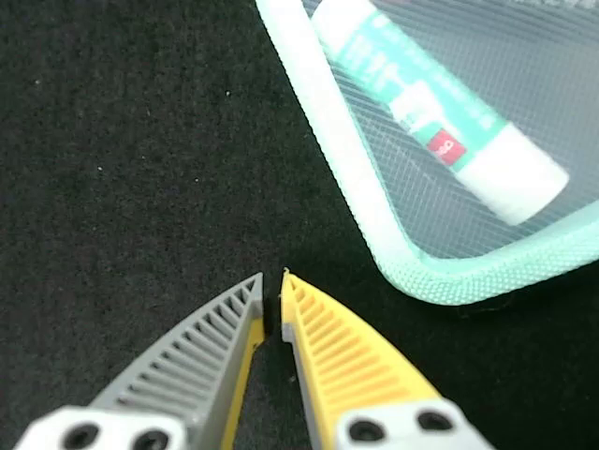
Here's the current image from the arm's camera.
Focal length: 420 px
whats closer to the camera the surface at x=166, y=244 or the surface at x=406, y=250
Answer:
The surface at x=406, y=250 is closest.
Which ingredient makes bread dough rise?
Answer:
Yeast
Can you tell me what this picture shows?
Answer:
A gripper with one grey and one yellow finger is over a dark surface, beside a mint-edged mesh container with a white and teal glue stick.
i need the depth for the surface at x=386, y=389
Use millimetres.
Answer:
Depth: 90 mm.
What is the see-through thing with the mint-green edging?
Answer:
A mesh pouch or basket
At what distance from the camera does the glue stick at x=440, y=112 appear? Use millimetres.
Answer:
That's 148 mm.
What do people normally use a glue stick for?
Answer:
It is used to stick paper and other light materials together.
How far is the surface at x=135, y=52 from where the picture was taken? Use millimetres.
Answer:
The depth is 179 mm.
